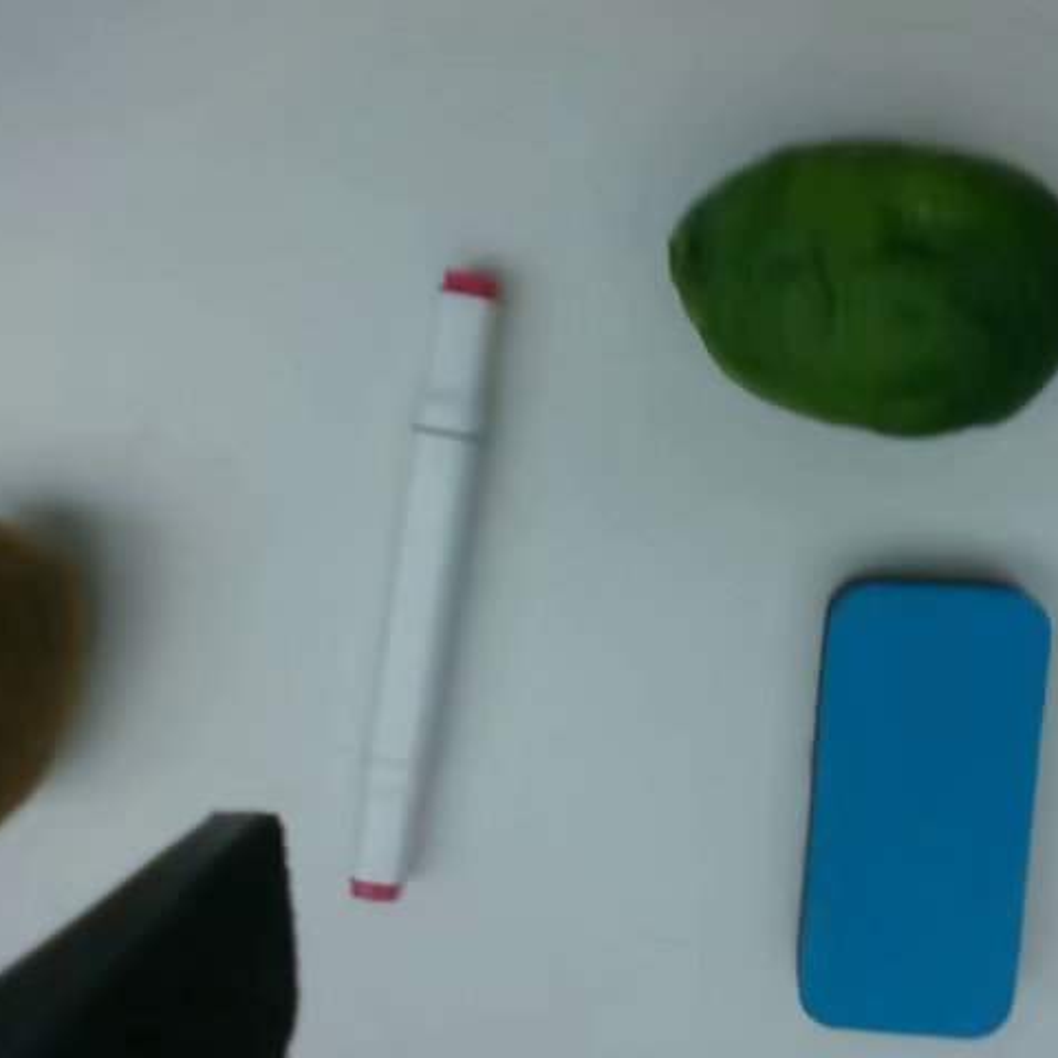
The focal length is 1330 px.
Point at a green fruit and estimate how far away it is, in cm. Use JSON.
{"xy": [884, 287], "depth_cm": 25.0}
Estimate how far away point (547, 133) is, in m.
0.314
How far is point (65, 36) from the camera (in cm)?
31.8
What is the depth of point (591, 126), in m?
0.313
